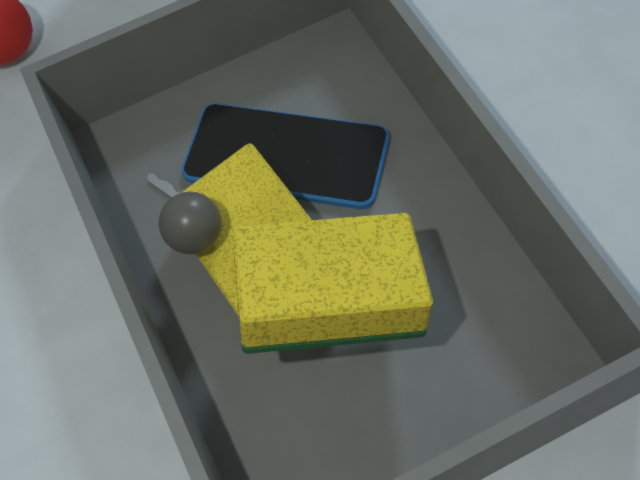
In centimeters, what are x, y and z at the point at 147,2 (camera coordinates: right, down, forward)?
(-14.6, -20.0, 72.6)

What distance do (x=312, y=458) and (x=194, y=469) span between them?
9.4 centimetres

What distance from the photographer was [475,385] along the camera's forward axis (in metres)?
0.537

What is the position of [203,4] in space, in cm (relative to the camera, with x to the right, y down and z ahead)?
(-8.4, -17.1, 62.2)

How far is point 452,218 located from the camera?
0.595m

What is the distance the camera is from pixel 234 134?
63.7cm

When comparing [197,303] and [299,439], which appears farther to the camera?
[197,303]

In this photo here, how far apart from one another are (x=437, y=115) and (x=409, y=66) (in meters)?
0.042

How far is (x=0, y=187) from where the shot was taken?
0.649 m

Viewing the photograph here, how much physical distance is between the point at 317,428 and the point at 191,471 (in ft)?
0.337

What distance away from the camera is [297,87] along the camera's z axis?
663 mm

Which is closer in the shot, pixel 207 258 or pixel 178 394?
pixel 178 394

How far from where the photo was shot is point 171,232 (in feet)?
1.729

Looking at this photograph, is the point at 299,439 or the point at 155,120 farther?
the point at 155,120

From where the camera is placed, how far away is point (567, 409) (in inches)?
18.22

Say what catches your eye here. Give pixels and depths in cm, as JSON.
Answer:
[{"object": "ball", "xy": [190, 223], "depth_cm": 52.4}, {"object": "sponge", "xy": [329, 283], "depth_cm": 48.0}]

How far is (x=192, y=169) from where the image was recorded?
0.626 meters

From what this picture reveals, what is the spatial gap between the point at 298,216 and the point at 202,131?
0.134 metres
